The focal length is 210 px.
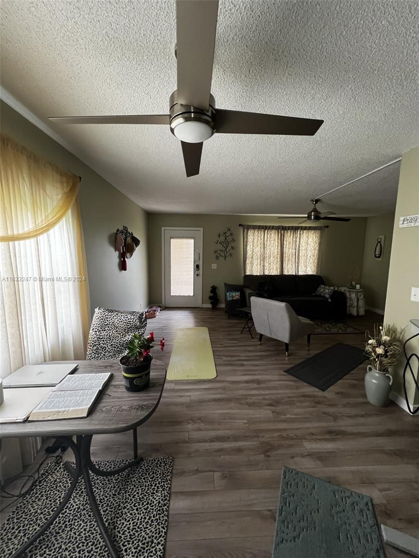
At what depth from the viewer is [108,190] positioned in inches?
114

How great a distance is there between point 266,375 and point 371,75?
2748 millimetres

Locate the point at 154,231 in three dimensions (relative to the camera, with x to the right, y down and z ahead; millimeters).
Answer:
(-1397, -1207, 5395)

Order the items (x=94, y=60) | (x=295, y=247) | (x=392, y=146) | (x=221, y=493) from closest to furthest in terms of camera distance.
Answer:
(x=94, y=60)
(x=221, y=493)
(x=392, y=146)
(x=295, y=247)

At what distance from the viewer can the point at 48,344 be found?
1.67m

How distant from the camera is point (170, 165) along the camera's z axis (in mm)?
2334

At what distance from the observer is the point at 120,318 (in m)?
2.09

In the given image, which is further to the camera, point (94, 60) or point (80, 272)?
point (80, 272)

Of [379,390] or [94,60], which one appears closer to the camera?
[94,60]

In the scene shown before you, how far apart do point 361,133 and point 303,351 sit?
2800 millimetres

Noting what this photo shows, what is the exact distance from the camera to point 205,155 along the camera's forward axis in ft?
6.88

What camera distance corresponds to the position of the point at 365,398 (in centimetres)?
223

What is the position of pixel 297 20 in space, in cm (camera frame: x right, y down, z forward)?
(36, -106, 86)

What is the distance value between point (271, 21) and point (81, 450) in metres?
2.24

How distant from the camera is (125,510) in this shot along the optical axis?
1.23m

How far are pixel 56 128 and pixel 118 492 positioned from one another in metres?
2.60

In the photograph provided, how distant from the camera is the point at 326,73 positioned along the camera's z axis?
1113 millimetres

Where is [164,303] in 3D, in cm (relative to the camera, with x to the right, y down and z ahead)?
(-121, 66, 571)

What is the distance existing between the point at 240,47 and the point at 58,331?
2.23 metres

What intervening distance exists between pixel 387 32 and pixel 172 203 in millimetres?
3679

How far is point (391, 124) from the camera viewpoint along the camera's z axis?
5.13 ft

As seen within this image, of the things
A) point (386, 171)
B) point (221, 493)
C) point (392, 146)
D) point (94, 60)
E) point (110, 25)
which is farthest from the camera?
point (386, 171)
